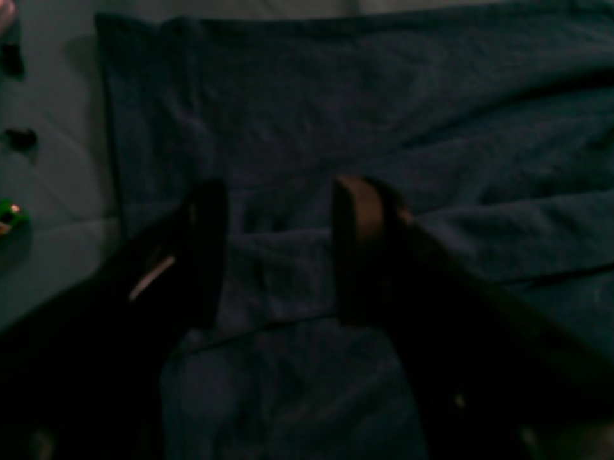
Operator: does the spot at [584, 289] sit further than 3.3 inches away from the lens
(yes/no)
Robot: Yes.
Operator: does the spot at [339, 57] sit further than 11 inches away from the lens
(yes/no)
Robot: No.
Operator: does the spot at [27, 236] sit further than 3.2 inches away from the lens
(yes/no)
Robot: Yes.
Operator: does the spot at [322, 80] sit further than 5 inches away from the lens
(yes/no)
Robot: Yes.
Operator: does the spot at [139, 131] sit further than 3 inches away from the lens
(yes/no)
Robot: Yes.
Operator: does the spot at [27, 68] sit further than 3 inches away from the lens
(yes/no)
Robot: Yes.
